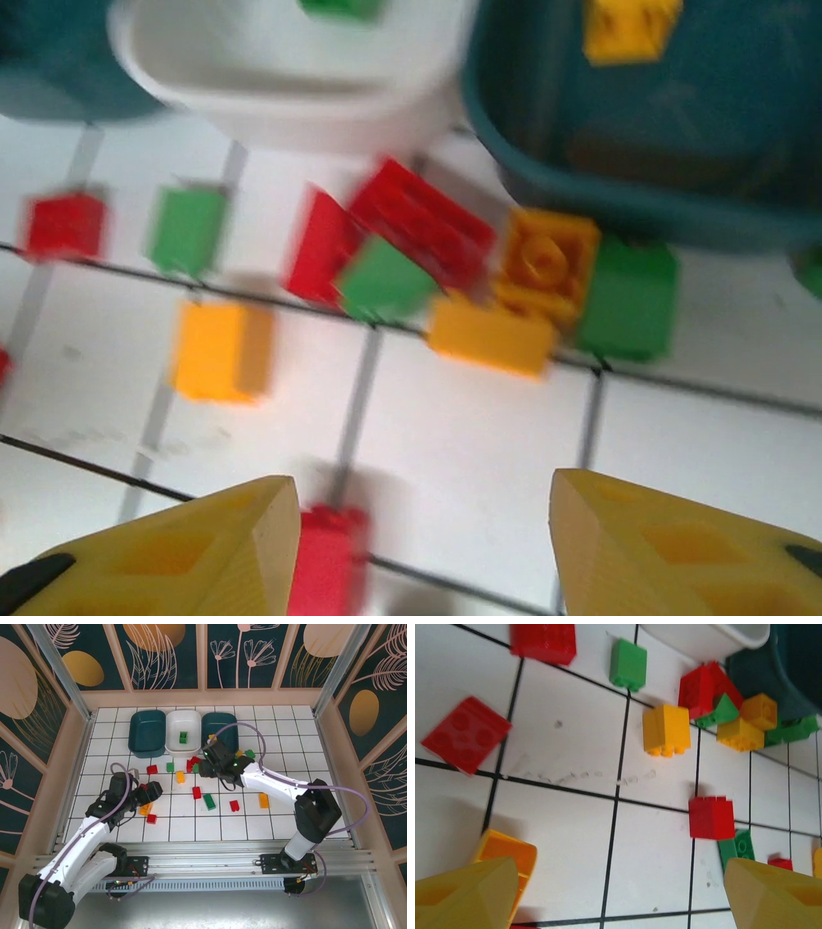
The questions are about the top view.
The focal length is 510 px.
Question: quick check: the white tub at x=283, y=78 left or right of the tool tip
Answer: left

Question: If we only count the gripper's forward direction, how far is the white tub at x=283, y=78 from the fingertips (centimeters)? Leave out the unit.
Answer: 23.2

